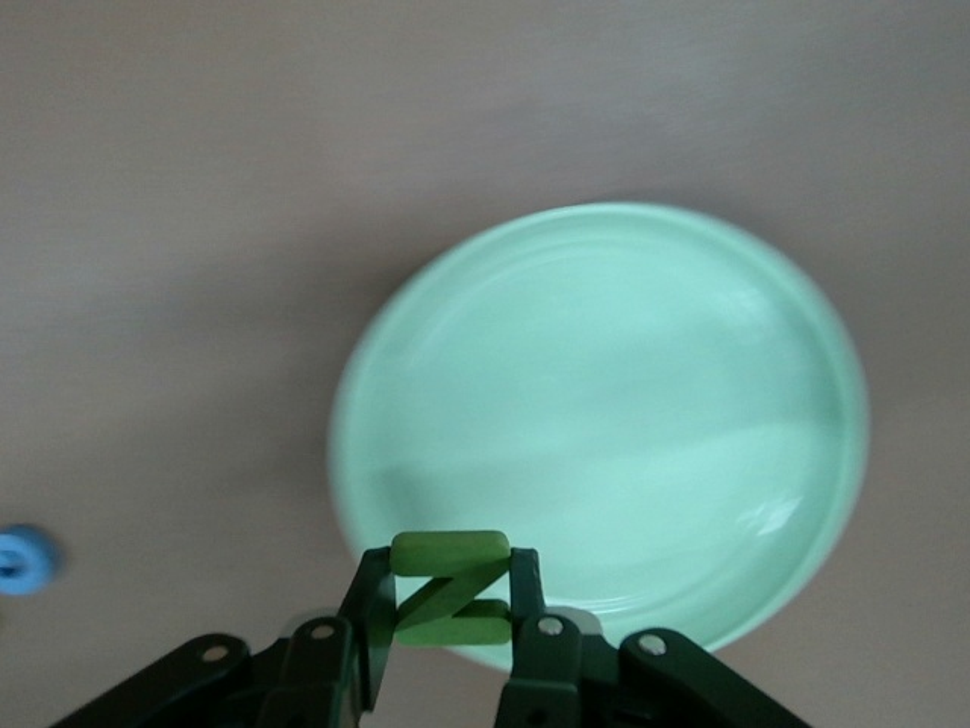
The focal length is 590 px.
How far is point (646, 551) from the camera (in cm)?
25.8
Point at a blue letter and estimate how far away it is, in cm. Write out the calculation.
Pixel: (23, 558)
Opposite edges: (31, 525), (31, 593)
Span in pixels = 593 − 525 = 68 px
Physical span ≈ 3.1 cm
Distance = focal length × physical span / span in pixels = 590 × 3.1 / 68 = 26.9 cm
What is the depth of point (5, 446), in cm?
25.2
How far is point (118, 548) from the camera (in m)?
0.266
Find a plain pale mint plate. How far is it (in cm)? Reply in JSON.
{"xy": [607, 410], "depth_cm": 24.0}
